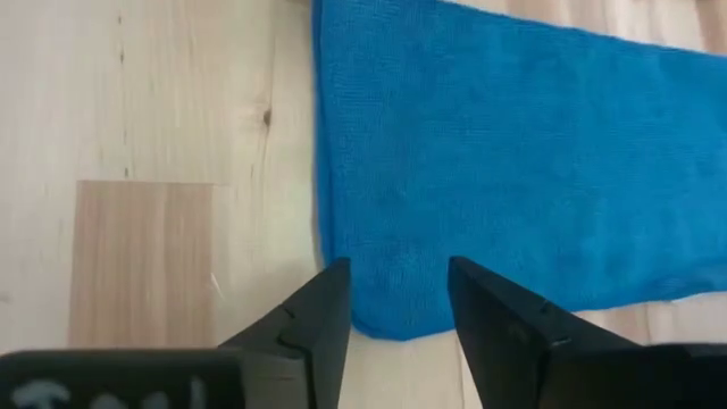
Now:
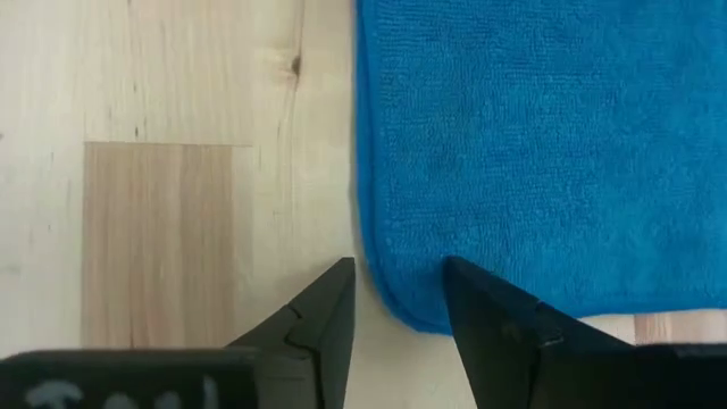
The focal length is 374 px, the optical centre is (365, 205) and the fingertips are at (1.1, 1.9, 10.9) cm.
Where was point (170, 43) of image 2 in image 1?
[158, 97]
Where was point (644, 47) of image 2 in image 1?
[536, 110]
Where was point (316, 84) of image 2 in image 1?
[284, 133]
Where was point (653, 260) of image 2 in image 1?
[549, 273]
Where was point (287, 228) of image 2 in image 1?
[259, 254]
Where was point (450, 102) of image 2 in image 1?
[392, 150]
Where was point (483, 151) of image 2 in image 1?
[418, 189]
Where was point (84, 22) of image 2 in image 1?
[80, 78]
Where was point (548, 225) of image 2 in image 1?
[470, 247]
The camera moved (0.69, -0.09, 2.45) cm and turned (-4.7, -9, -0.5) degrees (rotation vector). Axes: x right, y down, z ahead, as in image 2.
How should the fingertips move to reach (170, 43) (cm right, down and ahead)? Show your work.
In image 1: (158, 97)
Lens distortion: small
With the camera's turn undone = (158, 97) rotated by (4.7, 9, 0.5) degrees = (226, 70)
Disparity in x = 226 - 170 = 56 px
Pixels from centre = 226 - 365 = -139 px
Depth = (focal length * move right - pixels from centre * move ahead) / disparity = (374 * 0.69 - (-139) * 2.45) / 56 = (258.06 - (-340.55)) / 56 = 598.61 / 56 = 10.7 cm
Right of the camera = (x - centre x) * depth / focal length = (170 - 365) * 10.7 / 374 = -5.6 cm
Down from the camera = (y - centre y) * depth / focal length = (43 - 205) * 10.7 / 374 = -4.6 cm
Offset = (right, down, depth) - fingertips = (-5.6, -4.6, 10.7) - (1.1, 1.9, 10.9) = (-6.7, -6.5, -0.2) cm
Is that point where the fingertips would close? no
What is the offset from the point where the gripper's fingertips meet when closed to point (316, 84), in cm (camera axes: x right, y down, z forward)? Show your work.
In image 1: (284, 133)
Lens distortion: small
With the camera's turn undone = (284, 133) rotated by (4.7, 9, 0.5) degrees = (344, 102)
Disparity in x = 344 - 316 = 28 px
Pixels from centre = 344 - 365 = -21 px
Depth = (focal length * move right - pixels from centre * move ahead) / disparity = (374 * 0.69 - (-21) * 2.45) / 28 = (258.06 - (-51.45)) / 28 = 309.51 / 28 = 11.1 cm
Right of the camera = (x - centre x) * depth / focal length = (316 - 365) * 11.1 / 374 = -1.5 cm
Down from the camera = (y - centre y) * depth / focal length = (84 - 205) * 11.1 / 374 = -3.6 cm
Offset = (right, down, depth) - fingertips = (-1.5, -3.6, 11.1) - (1.1, 1.9, 10.9) = (-2.6, -5.5, 0.2) cm
Is that point where the fingertips would close? no
